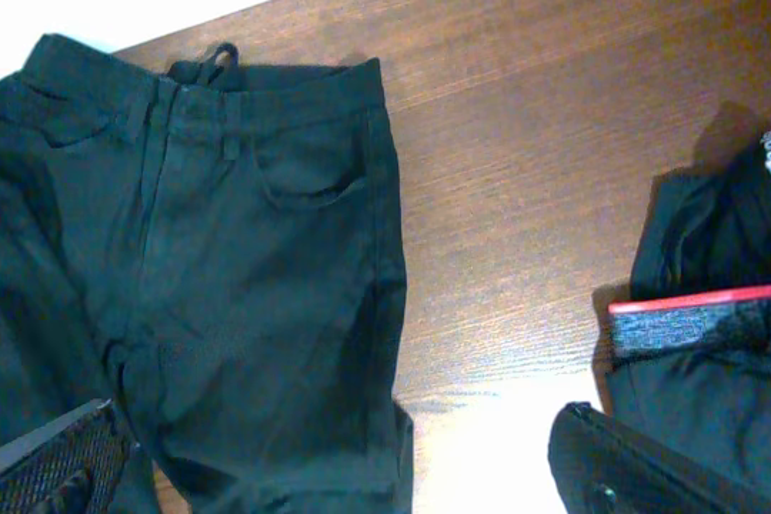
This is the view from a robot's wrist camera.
Input: fingertips to the dark fabric at (720,240) under 0.9 m? Answer yes or no.
Output: Yes.
Input: fingertips to the black trousers at (184,259) under 0.7 m? Answer yes or no.
Output: Yes.
